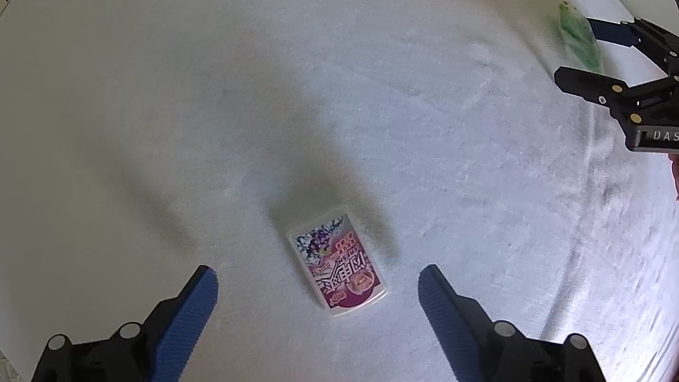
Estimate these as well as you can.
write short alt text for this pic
Robot gripper open around a small grape-printed packet on a pale surface.
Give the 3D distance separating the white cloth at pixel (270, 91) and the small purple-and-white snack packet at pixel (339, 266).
Approximately 8.5 cm
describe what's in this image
A small purple-and-white pack with grapes printed on it lies on a pale cloth-like surface between two open gripper fingers, while another black gripper at the upper right is next to something green and translucent.
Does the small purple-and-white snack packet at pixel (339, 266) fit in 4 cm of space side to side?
Yes
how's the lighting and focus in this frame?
Soft uneven light, slightly blurry
